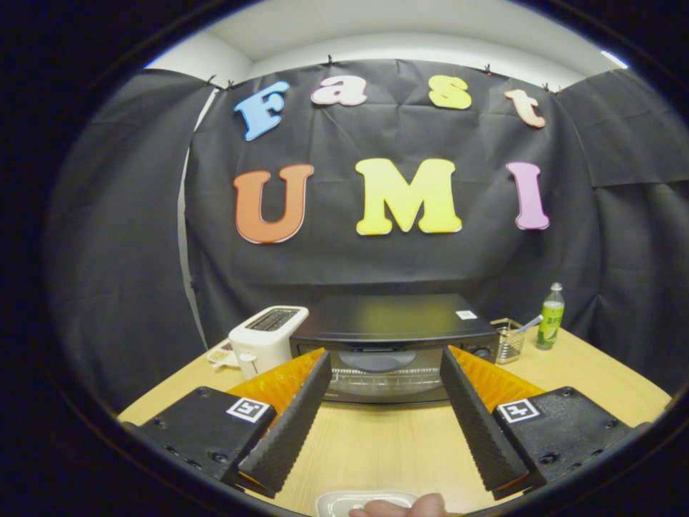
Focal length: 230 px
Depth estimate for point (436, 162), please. 681 millimetres
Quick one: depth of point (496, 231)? 633 millimetres
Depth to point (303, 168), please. 726 millimetres
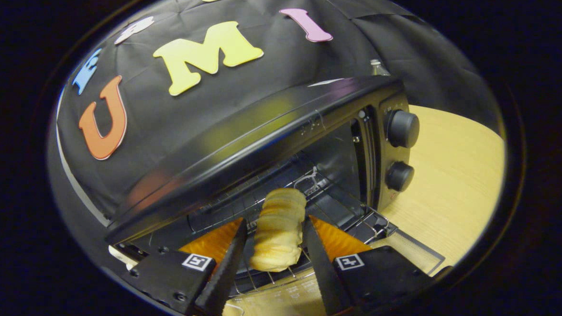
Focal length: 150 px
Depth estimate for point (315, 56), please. 472 millimetres
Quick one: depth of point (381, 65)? 257 millimetres
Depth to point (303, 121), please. 74 millimetres
